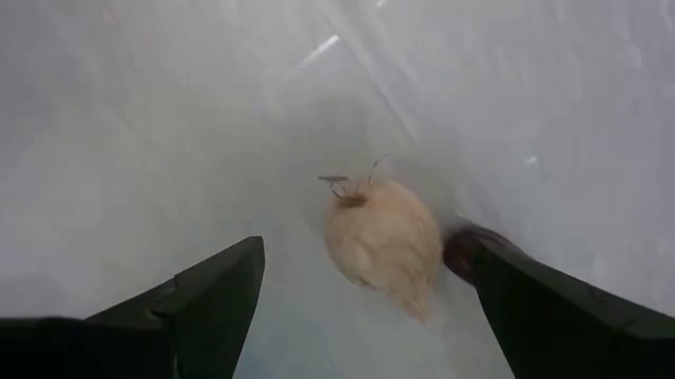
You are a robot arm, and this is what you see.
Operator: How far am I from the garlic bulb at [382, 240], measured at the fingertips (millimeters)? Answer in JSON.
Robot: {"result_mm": 6}
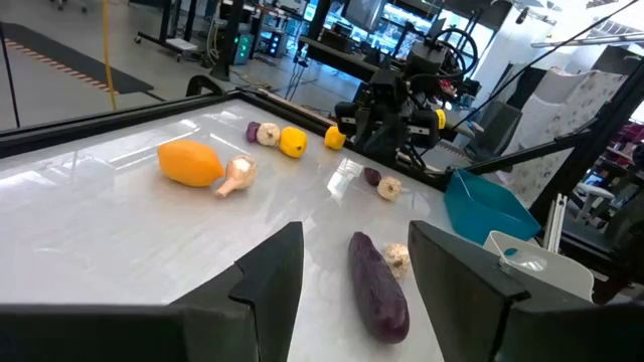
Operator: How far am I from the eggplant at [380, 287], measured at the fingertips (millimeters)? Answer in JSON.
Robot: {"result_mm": 205}
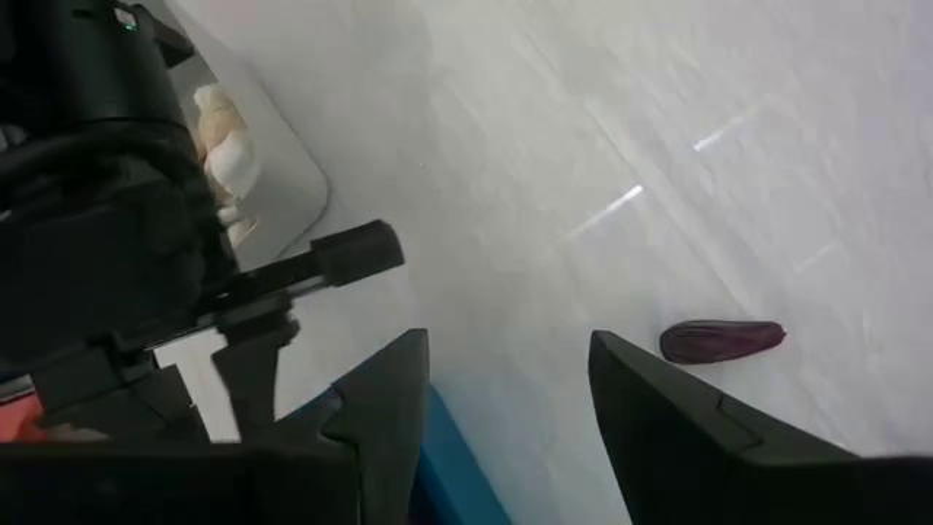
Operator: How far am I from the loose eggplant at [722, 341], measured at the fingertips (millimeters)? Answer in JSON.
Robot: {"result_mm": 191}
